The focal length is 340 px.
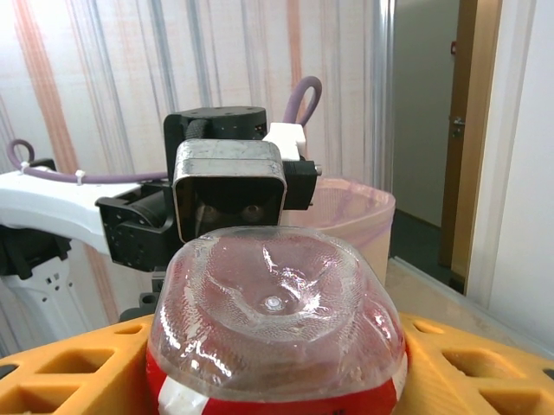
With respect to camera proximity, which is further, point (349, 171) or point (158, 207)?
point (349, 171)

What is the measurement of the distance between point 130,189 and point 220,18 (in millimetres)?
559

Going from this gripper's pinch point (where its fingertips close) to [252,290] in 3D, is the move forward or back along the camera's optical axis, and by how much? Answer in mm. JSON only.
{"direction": "back", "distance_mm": 17}

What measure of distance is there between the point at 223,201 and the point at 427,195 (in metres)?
2.93

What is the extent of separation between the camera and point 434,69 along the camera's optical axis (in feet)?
8.03

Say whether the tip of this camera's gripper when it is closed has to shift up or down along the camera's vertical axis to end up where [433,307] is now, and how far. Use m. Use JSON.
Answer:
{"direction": "down", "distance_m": 0.205}

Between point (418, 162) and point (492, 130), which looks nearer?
point (492, 130)

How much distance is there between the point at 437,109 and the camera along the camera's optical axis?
2.50 meters

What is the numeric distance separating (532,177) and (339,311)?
2.617 ft

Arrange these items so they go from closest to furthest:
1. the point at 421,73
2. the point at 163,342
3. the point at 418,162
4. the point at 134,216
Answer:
the point at 163,342, the point at 134,216, the point at 421,73, the point at 418,162

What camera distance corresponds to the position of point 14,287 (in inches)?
15.68

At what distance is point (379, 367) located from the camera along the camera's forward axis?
0.07m

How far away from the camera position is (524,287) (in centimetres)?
74.7

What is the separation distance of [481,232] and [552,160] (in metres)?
0.23

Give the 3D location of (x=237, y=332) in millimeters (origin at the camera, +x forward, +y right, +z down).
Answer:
(65, -7, 24)

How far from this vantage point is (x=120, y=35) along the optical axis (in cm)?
65.6

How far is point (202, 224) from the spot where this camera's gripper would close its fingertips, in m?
0.07

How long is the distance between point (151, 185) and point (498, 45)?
2.427 feet

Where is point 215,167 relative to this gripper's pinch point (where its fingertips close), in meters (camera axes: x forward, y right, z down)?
(0.034, -0.023, -0.048)

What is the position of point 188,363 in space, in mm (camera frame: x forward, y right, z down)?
(61, -16, 28)

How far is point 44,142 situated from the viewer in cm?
65.7

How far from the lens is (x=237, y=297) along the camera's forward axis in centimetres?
7.4

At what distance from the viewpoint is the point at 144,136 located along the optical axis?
0.72 metres

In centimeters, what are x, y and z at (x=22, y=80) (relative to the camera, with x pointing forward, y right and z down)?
(61.8, -46.2, -22.8)

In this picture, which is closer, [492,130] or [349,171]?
[492,130]

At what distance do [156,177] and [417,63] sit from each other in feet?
9.00

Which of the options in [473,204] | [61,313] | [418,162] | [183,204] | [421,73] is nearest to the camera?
[183,204]
